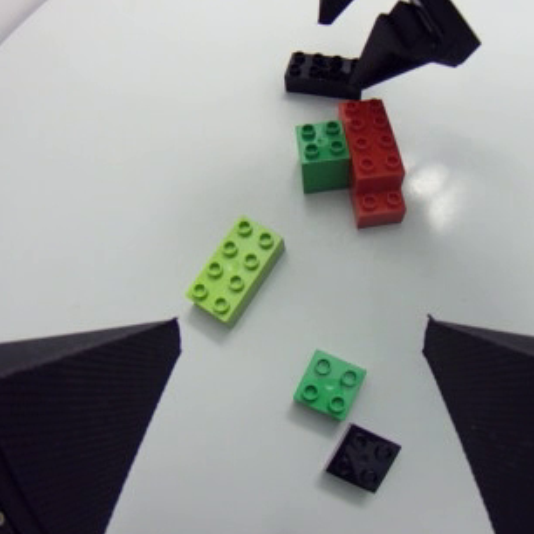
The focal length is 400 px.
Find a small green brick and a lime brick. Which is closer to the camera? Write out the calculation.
Small green brick: pixel (330, 381), depth: about 20.7 cm
Lime brick: pixel (234, 269), depth: about 23.6 cm
Depths: 20.7 < 23.6
Closer to the camera: small green brick
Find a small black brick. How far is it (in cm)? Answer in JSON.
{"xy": [362, 456], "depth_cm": 18.8}
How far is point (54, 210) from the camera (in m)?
0.285
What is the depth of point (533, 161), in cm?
28.1
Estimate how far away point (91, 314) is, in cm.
24.7
